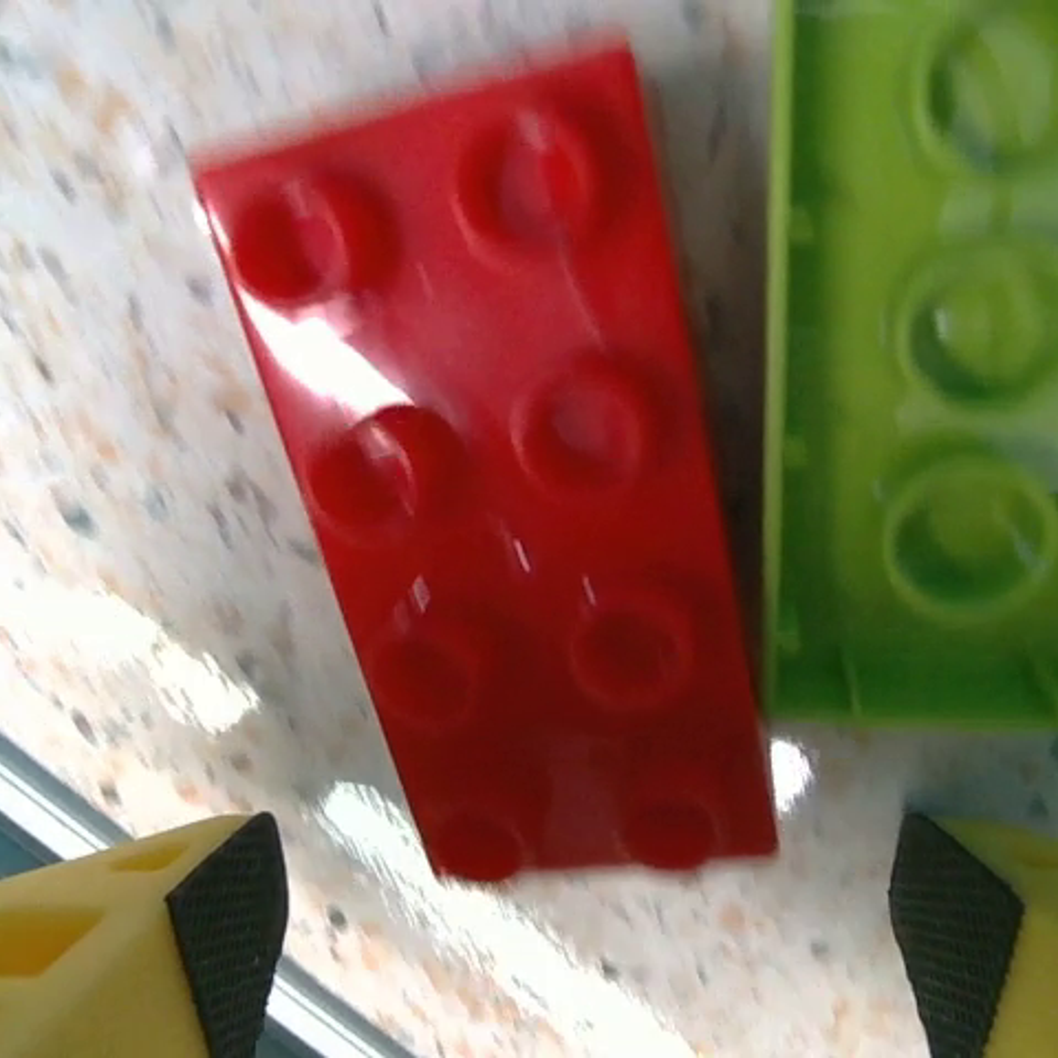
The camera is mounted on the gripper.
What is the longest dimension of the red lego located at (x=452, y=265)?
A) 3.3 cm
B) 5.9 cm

B)

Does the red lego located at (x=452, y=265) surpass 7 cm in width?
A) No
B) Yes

A)

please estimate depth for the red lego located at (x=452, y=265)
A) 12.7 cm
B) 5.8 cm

B)

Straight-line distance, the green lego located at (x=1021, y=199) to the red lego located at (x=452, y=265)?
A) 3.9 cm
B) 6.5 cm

A)

